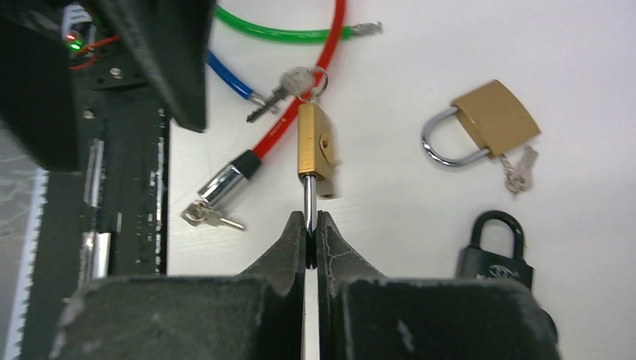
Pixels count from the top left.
Question: What is the length of the small brass padlock located at (x=493, y=115) at its widest or tallest, whichever is longer?
Answer: Approx. 0.097 m.

Question: gripper aperture needed for the small brass padlock located at (x=493, y=115)?
Answer: Approx. 0.063 m.

Question: What's the distance to the small brass padlock located at (x=493, y=115) from the camera position?
Answer: Approx. 0.294 m.

